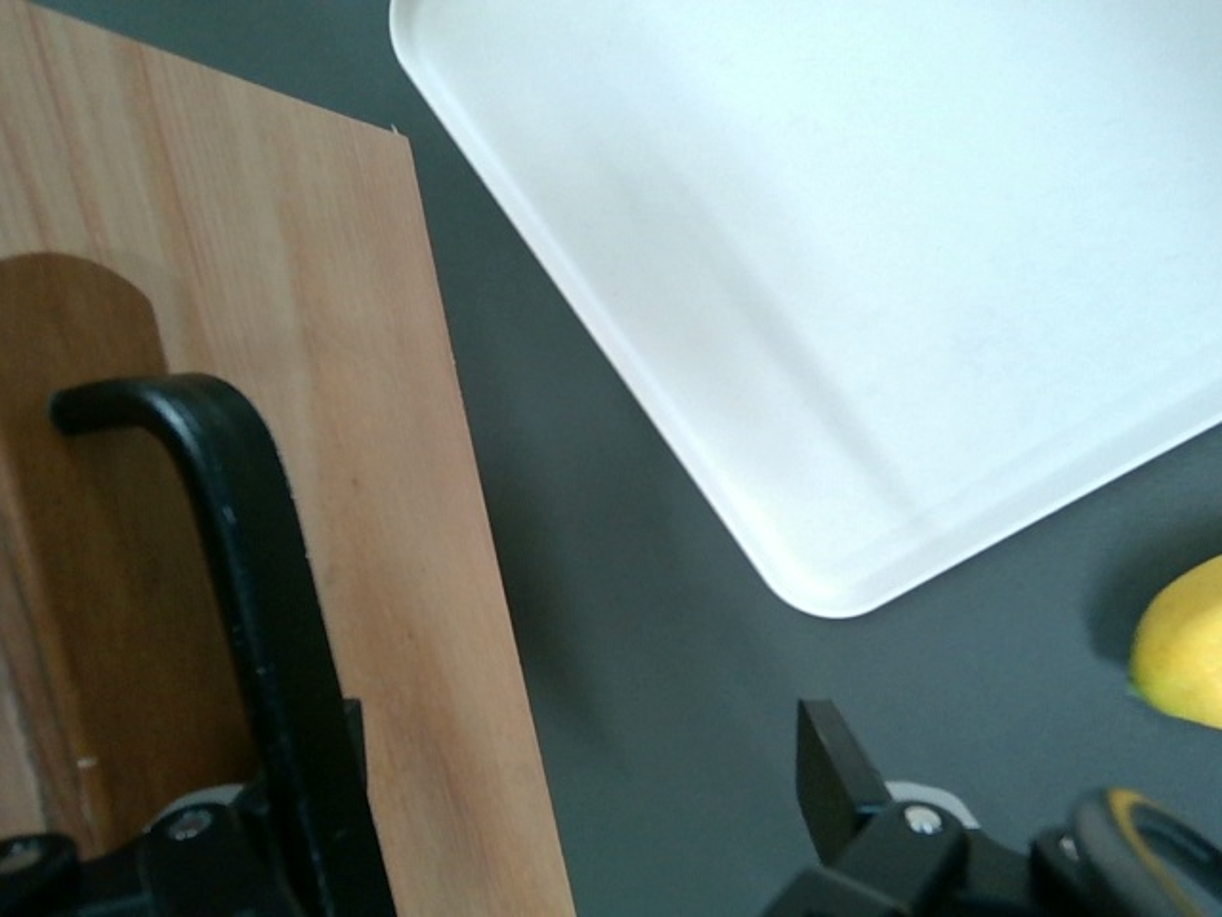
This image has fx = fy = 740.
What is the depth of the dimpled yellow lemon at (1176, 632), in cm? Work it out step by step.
True size ≈ 4.9 cm
Edge pixels: (1176, 579), (1176, 715)
Size in pixels = 715 - 579 = 136 px
Depth = focal length * true size / size in pixels = 740 * 4.9 / 136 = 26.7 cm
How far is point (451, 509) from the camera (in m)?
0.208
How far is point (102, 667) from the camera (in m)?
0.119
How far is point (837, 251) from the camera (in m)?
0.312
